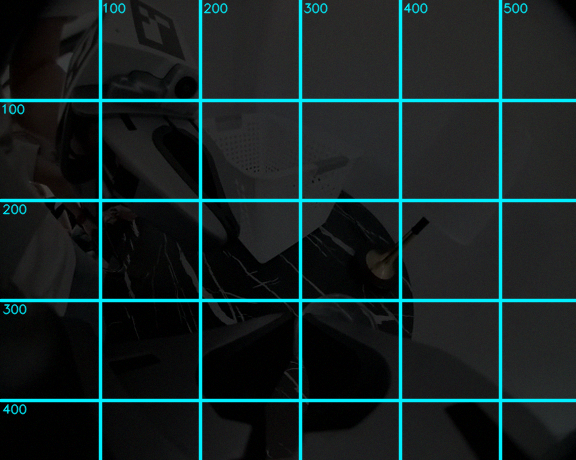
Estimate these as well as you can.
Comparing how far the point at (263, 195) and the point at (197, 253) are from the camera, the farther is the point at (197, 253).
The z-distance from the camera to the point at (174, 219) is 69 mm.
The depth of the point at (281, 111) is 698 mm.
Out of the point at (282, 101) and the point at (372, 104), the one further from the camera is the point at (282, 101).
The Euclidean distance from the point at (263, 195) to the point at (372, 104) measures 470 mm.
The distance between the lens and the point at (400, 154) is 351 mm.
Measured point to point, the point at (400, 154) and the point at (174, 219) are 510 mm apart.
